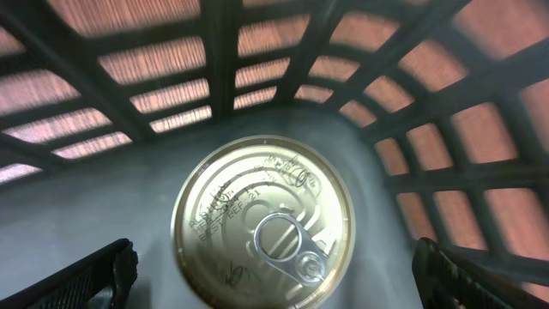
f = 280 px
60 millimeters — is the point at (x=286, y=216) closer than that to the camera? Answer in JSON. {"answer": false}
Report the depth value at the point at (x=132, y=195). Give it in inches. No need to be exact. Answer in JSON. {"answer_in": 5}
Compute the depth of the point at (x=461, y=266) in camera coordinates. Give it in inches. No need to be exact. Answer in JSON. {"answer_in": 3}
